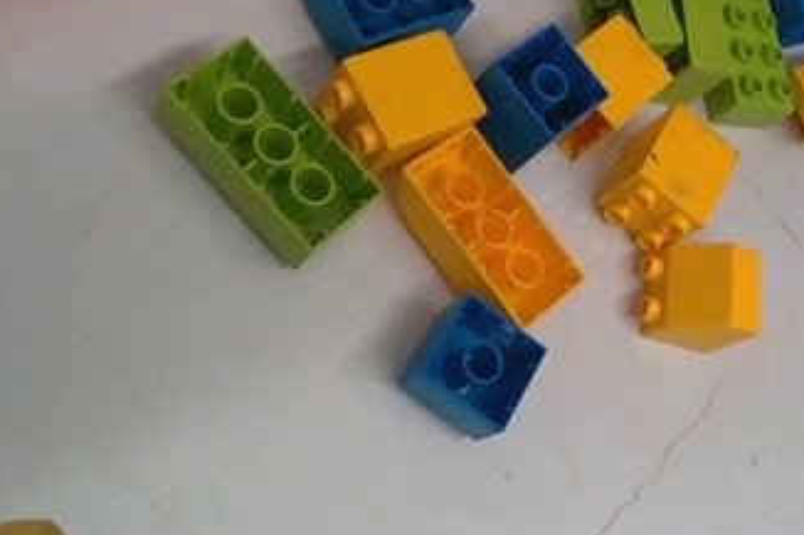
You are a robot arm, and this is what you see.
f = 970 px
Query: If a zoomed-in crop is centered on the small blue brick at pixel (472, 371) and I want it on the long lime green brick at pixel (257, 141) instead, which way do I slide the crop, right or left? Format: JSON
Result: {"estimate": "left"}
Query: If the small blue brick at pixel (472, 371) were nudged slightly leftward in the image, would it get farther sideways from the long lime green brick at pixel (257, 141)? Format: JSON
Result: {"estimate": "no"}
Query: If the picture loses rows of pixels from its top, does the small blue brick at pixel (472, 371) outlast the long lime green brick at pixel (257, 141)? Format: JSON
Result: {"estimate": "yes"}
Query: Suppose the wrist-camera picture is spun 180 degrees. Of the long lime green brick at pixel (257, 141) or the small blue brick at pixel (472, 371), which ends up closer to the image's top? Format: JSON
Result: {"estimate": "the small blue brick"}
